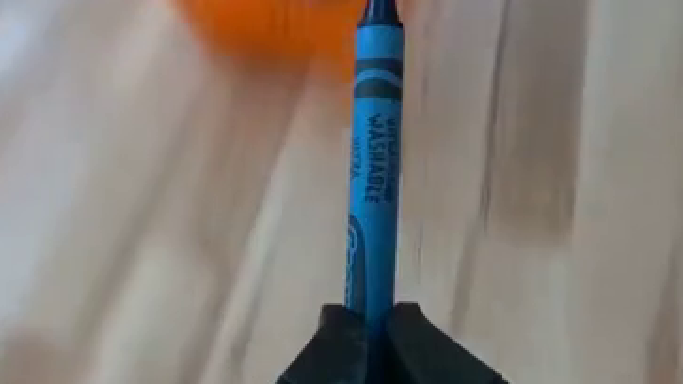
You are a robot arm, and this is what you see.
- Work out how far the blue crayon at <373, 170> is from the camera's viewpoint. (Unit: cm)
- Approx. 10.3 cm
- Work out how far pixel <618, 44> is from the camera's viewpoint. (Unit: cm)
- Approx. 31.9 cm
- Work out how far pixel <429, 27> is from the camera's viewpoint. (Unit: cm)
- Approx. 32.8 cm
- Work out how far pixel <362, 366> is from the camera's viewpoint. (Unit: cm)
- Approx. 7.8 cm
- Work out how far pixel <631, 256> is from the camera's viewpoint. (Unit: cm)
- Approx. 25.7 cm
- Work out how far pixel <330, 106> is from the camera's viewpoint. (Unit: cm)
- Approx. 30.1 cm
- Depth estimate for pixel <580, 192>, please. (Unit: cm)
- Approx. 27.3 cm
